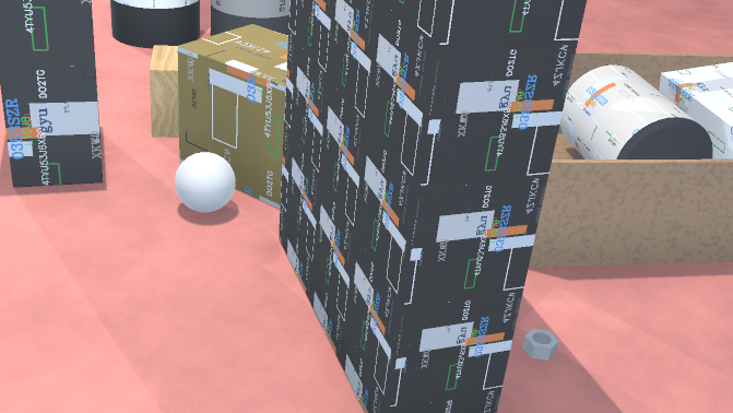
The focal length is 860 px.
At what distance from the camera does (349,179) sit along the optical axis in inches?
16.06

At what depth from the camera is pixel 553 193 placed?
524 mm

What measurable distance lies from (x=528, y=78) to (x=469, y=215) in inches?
2.36

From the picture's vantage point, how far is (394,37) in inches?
13.35

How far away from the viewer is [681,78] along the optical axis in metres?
0.668

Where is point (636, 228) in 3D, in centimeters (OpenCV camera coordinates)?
(17.2, 1.4, 55.0)

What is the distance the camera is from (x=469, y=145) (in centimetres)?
32.8

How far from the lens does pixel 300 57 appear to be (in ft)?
1.524

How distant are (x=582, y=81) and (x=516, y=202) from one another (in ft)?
1.146

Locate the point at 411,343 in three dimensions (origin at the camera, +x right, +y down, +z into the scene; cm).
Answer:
(1.9, 5.9, 36.9)

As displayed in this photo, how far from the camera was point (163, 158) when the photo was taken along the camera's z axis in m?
0.634

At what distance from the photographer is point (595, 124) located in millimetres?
631

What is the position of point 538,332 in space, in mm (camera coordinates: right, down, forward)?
(95, 70, 476)

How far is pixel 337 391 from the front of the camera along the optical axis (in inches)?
16.98
